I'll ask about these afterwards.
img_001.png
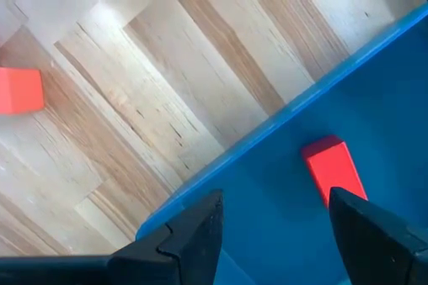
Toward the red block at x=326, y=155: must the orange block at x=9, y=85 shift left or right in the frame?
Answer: right
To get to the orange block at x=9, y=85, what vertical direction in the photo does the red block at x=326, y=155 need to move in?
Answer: up
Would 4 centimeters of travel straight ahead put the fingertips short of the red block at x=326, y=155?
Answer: yes
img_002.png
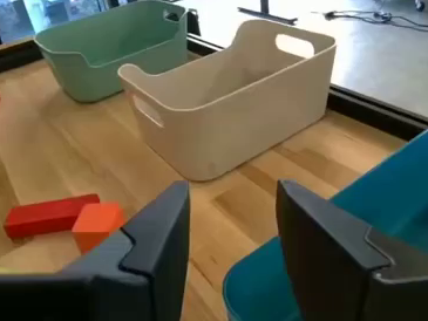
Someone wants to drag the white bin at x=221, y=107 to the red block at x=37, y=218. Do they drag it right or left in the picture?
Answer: left
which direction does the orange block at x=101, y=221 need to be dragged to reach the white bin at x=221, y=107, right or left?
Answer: right
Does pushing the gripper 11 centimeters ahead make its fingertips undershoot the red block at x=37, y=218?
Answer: yes
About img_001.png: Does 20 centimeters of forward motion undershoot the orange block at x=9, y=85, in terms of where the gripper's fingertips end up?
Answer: no
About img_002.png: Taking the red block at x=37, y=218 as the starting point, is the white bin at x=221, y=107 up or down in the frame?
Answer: up
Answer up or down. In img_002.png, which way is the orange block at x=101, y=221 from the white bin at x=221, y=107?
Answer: down
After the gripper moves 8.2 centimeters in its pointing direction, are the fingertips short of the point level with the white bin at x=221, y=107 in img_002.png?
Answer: yes
